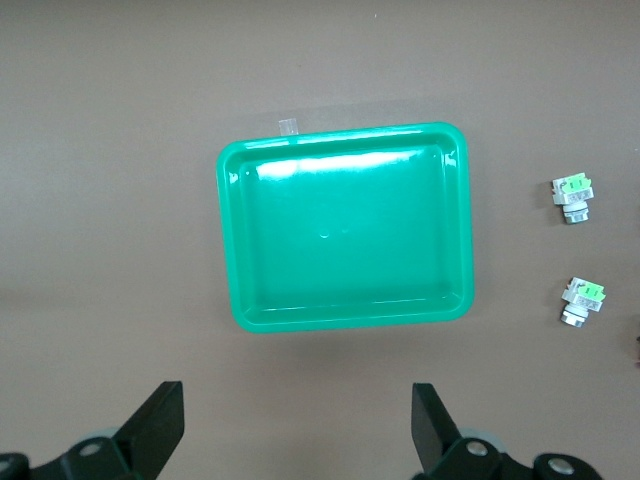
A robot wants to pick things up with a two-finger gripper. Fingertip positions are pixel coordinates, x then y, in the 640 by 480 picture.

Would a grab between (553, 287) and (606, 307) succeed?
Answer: Yes

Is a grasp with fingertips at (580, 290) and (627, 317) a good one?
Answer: No

